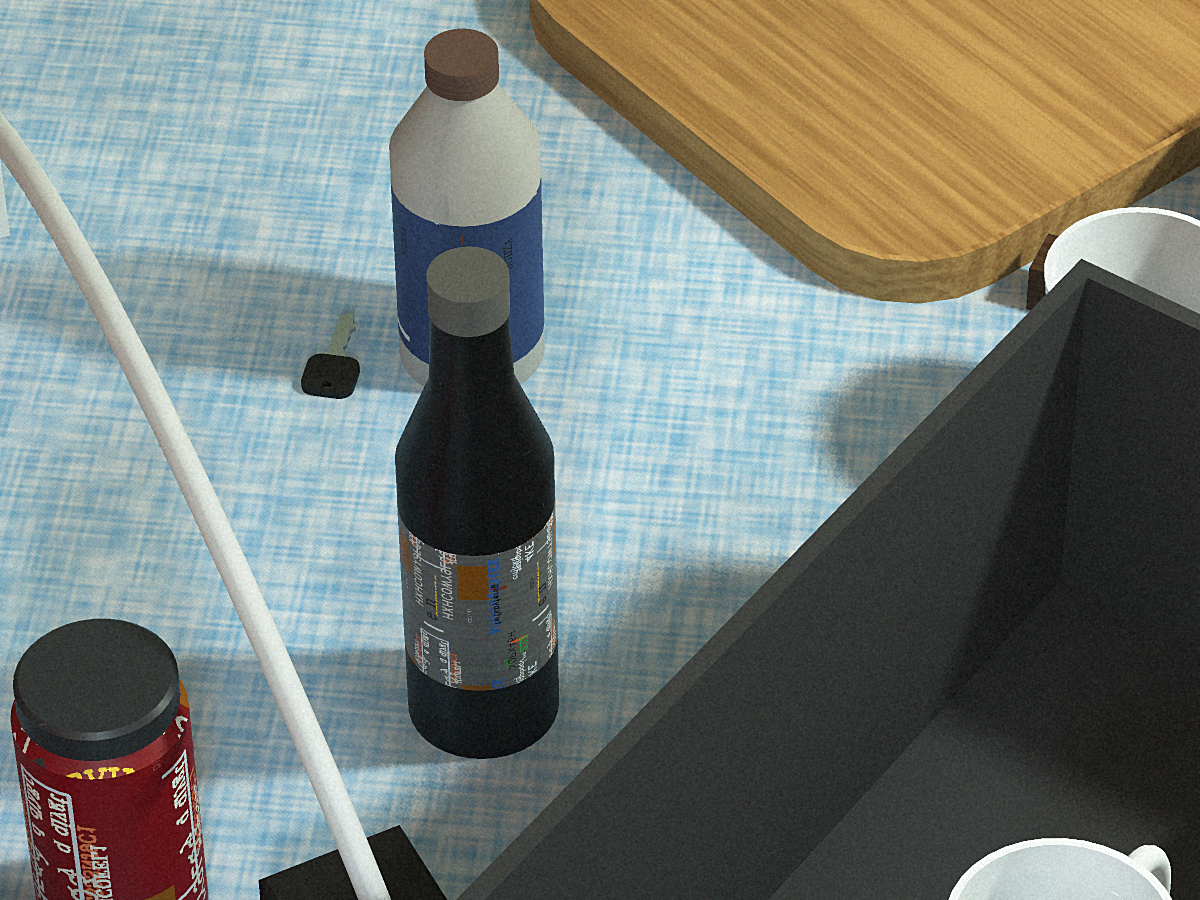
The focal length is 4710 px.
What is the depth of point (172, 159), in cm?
210.2
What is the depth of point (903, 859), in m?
1.805
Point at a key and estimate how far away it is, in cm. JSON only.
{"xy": [333, 365], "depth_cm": 200.2}
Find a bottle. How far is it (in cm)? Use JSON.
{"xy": [466, 193], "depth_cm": 191.1}
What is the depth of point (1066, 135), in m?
2.104
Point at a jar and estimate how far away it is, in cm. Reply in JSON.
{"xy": [107, 766], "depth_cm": 169.1}
